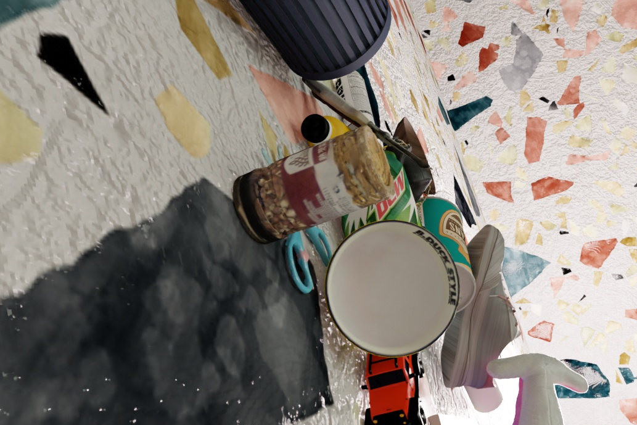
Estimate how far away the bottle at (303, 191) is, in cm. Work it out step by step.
Edge pixels: (237, 214), (386, 156)
Real size parallel to the image plane: about 11.7 cm
Size in the image = sqrt((386 - 237)^2 + (214 - 156)^2) = 160 px
Focal length: about 570 px
Distance = focal length * real size / size in the image = 570 * 11.7 / 160 = 41.7 cm
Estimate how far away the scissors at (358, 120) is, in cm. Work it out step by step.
Edge pixels: (303, 78), (429, 169)
Real size parallel to the image plane: about 17.2 cm
Size in the image = sqrt((429 - 303)^2 + (169 - 78)^2) = 155 px
Distance = focal length * real size / size in the image = 570 * 17.2 / 155 = 63.3 cm
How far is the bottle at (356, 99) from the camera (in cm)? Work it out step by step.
Edge pixels: (356, 71), (369, 120)
Real size parallel to the image plane: about 7.1 cm
Size in the image = sqrt((369 - 356)^2 + (120 - 71)^2) = 51 px
Distance = focal length * real size / size in the image = 570 * 7.1 / 51 = 79.4 cm
